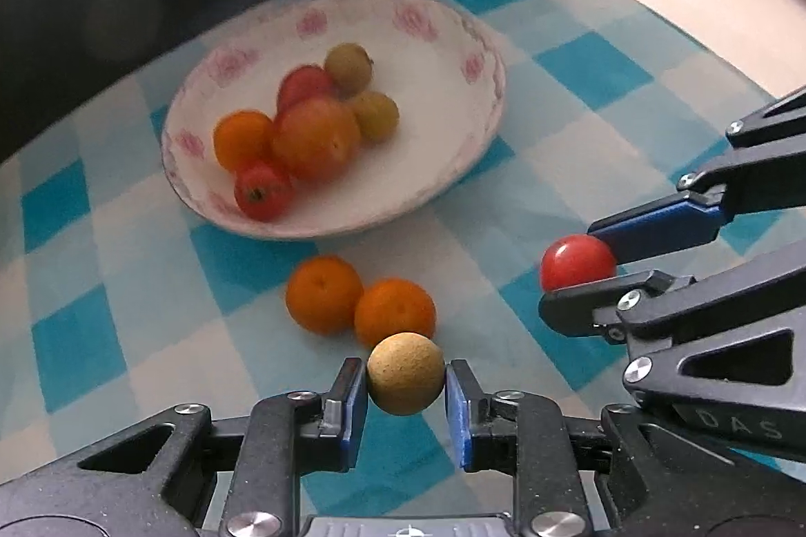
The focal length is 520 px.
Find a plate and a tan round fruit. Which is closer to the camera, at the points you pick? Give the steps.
Plate: at (435, 59), depth: about 28.5 cm
Tan round fruit: at (404, 365), depth: about 14.7 cm
Compare the depths: 14.7 < 28.5
Closer to the camera: tan round fruit
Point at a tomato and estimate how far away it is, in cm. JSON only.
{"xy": [577, 259], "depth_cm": 16.9}
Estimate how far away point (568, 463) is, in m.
0.08
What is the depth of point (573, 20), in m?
0.32
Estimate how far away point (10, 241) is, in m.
0.27
